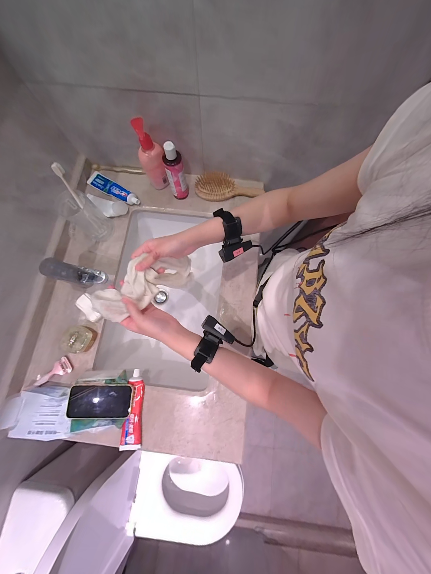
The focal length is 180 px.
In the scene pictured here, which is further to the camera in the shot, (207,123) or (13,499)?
(13,499)

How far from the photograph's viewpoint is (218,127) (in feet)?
1.512

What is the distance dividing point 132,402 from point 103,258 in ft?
1.345

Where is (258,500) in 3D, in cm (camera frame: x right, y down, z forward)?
(27.1, 134.3, 115.7)

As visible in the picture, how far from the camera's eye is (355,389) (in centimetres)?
16.6

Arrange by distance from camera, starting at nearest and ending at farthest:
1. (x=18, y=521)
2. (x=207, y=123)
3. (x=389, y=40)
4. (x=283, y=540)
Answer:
(x=389, y=40) < (x=207, y=123) < (x=18, y=521) < (x=283, y=540)

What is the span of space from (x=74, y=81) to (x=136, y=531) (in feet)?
5.087

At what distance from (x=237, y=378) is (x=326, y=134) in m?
0.600

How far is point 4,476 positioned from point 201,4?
112.5 cm

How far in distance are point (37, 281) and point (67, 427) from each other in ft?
1.251

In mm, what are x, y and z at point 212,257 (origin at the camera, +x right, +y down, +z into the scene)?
(-12, -106, 672)

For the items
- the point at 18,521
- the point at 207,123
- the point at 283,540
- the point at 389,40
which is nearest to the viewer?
the point at 389,40

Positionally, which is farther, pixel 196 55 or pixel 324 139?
pixel 324 139

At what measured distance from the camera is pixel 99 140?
0.539m

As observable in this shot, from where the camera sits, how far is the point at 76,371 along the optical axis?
48.7 centimetres

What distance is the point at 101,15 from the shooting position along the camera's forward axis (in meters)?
0.314

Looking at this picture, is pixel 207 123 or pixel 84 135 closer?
pixel 207 123

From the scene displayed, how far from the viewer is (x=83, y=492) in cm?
54.1

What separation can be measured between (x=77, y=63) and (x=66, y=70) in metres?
0.033

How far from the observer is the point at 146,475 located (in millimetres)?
882

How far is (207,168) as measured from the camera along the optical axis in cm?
58.1

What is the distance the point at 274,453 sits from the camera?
1309 mm

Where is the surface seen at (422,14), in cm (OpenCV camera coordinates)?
(31.5, -41.5, 28.1)
